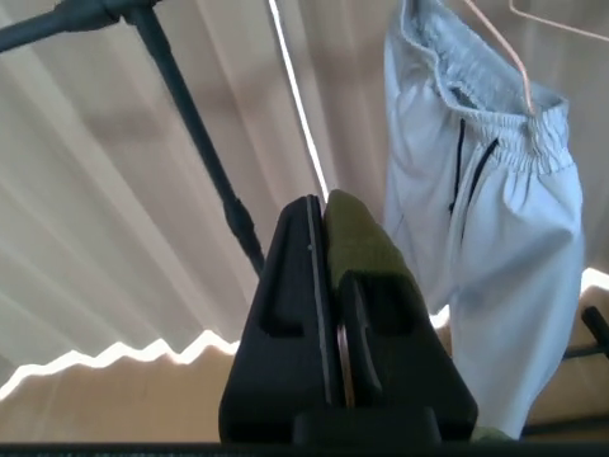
Tell me the distance between the camera and the spot at pixel column 425, row 50. In mm, please.
Answer: 333 mm
Need depth of the spot at pixel column 37, row 213 from the camera. In mm, please.
Answer: 799 mm
Estimate how far the spot at pixel column 26, row 330 lies from the spot at pixel column 37, row 213 in the physical scene. In mm, please.
Answer: 515 mm
Estimate the camera's range to the spot at pixel column 561, row 418. In mm, please.
Answer: 954 mm
What is the Euclidean distance between the spot at pixel column 62, row 48 and the spot at pixel column 561, row 418? In mm, please.
Answer: 1224 mm
Less than 600 mm from the camera: is that where the spot at pixel column 26, row 330 is? Reply YES or NO.
Answer: NO
Tell me the distance from the viewpoint to the spot at pixel column 62, row 48. In mm, please.
Answer: 565 mm
